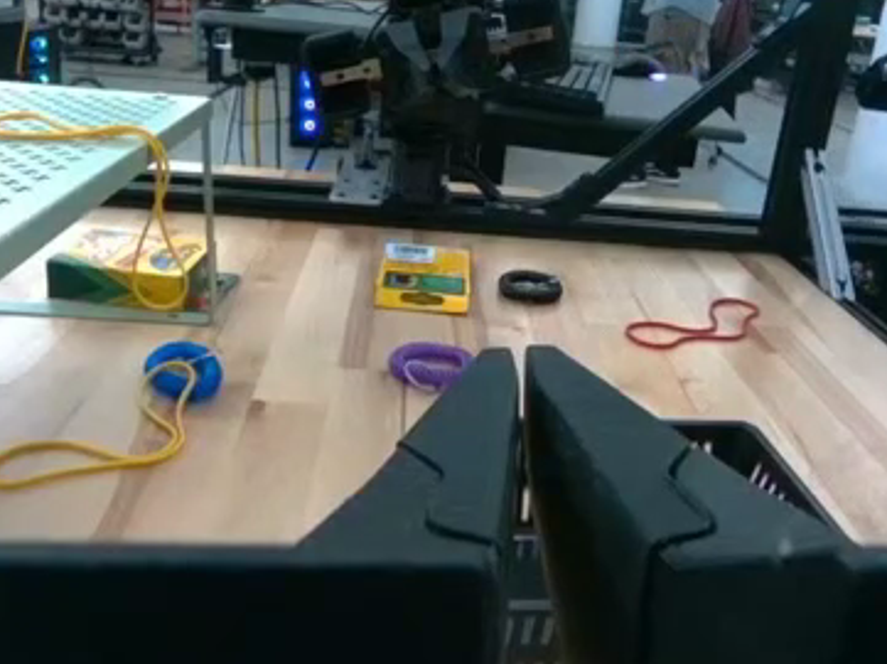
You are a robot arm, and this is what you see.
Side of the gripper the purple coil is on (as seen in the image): left
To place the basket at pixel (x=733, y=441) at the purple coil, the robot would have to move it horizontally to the left in the image.
